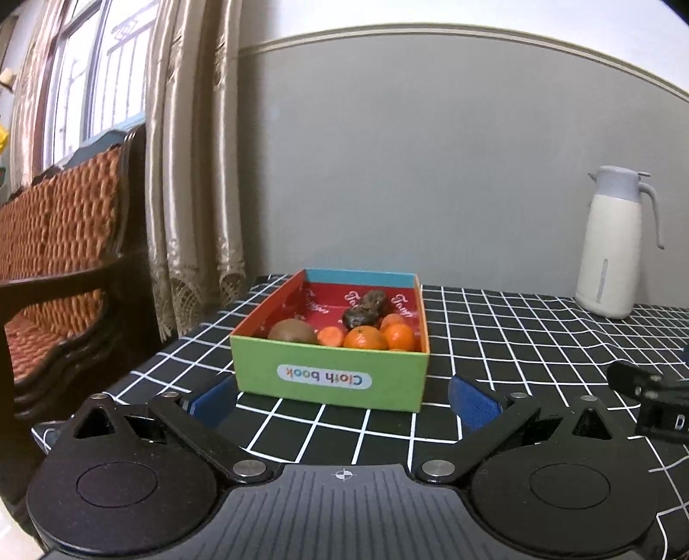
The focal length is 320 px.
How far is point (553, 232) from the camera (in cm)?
52.7
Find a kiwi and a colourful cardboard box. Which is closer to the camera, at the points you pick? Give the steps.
Kiwi: pixel (292, 332), depth ≈ 29.8 cm
Colourful cardboard box: pixel (332, 375), depth ≈ 24.5 cm
Comparison: 24.5 < 29.8
Closer to the camera: colourful cardboard box
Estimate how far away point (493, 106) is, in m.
0.489
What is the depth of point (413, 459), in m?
0.202
